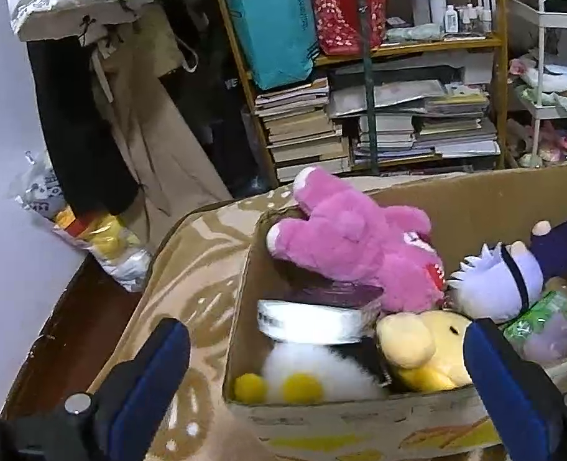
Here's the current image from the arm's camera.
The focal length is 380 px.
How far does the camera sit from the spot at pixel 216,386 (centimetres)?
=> 30 centimetres
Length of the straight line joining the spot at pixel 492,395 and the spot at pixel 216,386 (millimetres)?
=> 259 millimetres
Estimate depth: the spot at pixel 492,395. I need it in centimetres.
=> 8 centimetres
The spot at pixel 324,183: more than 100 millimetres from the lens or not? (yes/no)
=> yes
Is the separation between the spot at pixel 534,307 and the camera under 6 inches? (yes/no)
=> no
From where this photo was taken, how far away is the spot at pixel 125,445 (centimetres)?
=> 7 centimetres
